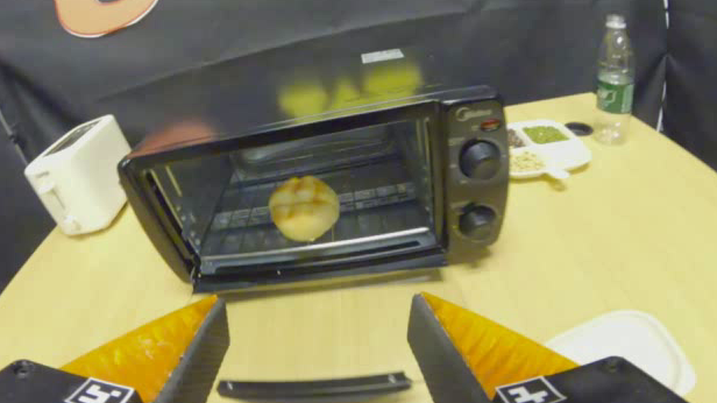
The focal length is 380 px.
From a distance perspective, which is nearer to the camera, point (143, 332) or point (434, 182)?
point (143, 332)

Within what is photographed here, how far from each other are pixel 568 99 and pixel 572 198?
1.213ft

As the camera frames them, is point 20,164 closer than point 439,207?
No

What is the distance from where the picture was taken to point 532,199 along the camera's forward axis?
45.1 cm

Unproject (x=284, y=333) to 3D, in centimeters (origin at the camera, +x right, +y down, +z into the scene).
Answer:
(-6.9, 15.0, 34.3)

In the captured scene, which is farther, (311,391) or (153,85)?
(153,85)

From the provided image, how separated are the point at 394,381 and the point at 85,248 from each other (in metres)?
0.530

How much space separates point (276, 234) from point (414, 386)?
23.2cm

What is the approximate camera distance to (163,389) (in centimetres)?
7.9

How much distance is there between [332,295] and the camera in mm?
381

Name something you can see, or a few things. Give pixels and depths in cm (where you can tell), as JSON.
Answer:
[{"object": "black electric oven", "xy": [475, 195], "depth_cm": 33.7}, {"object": "small food tray", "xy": [546, 147], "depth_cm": 51.2}, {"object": "white plate", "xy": [622, 341]}, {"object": "bottle", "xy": [613, 78], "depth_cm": 43.6}]

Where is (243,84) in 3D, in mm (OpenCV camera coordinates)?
(-253, -293, 762)

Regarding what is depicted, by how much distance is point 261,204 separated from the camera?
45.1 cm

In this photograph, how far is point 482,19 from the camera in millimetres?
727

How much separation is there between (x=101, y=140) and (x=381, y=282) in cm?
54.5

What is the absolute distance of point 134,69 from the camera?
2.172ft

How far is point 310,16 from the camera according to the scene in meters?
0.718

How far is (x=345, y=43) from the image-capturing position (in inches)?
29.56
